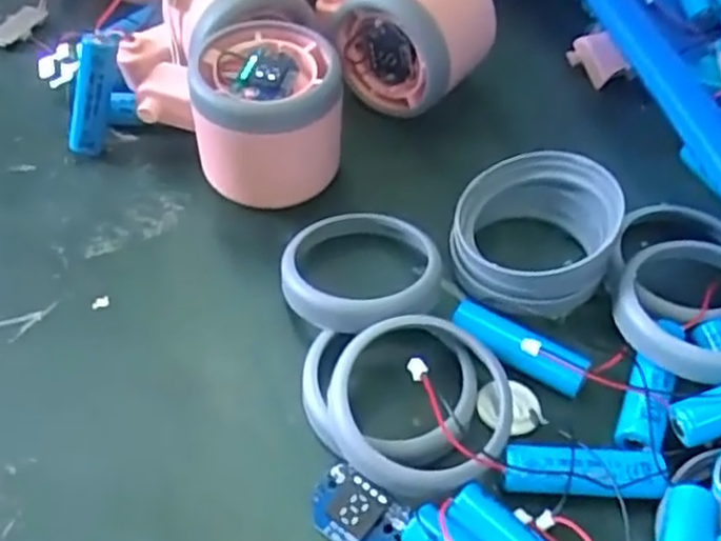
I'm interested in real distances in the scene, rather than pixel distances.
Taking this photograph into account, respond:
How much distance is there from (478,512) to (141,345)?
12.9 centimetres

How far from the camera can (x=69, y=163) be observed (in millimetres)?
317

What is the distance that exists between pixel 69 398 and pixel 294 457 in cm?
7.8

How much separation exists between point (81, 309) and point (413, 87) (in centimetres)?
16.8

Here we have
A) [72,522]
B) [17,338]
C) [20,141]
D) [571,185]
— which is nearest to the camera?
[72,522]

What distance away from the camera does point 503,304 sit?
269 millimetres

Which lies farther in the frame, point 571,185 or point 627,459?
point 571,185

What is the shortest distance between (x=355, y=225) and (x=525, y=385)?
0.089m

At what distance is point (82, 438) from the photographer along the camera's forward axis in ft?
0.795

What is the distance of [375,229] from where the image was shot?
0.293 meters

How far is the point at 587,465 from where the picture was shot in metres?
0.229

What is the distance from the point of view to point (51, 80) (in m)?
0.338

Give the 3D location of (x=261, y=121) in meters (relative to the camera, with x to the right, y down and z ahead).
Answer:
(-0.035, -0.053, 0.266)

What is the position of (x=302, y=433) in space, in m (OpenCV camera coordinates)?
(-0.019, 0.054, 0.249)

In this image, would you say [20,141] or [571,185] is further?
[20,141]

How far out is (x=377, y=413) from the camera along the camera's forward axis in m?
0.257

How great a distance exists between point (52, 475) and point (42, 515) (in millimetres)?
13

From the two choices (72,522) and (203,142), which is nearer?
(72,522)

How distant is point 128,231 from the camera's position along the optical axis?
0.973ft

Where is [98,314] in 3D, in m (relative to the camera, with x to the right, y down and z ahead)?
(-0.095, 0.016, 0.273)

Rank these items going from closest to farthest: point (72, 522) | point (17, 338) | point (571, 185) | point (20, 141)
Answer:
point (72, 522), point (17, 338), point (571, 185), point (20, 141)

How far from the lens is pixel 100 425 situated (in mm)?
246

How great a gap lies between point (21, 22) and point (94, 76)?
112 millimetres
